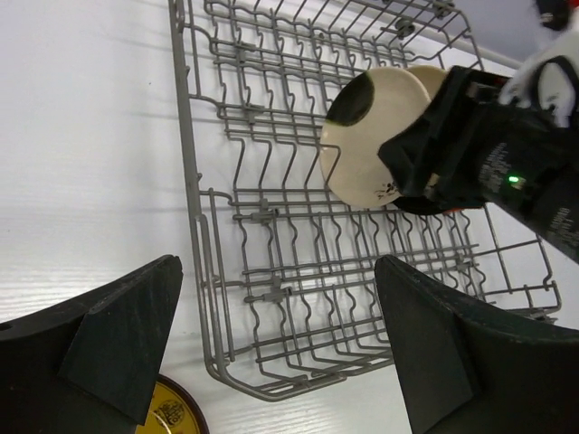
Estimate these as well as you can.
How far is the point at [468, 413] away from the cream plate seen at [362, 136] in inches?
My estimate is 14.0 in.
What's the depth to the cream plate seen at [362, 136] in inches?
About 15.7 in.
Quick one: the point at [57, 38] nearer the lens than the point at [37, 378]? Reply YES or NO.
NO
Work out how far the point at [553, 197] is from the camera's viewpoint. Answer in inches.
Around 7.6 in.
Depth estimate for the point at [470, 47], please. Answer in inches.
The camera is 26.7 in from the point at [470, 47].
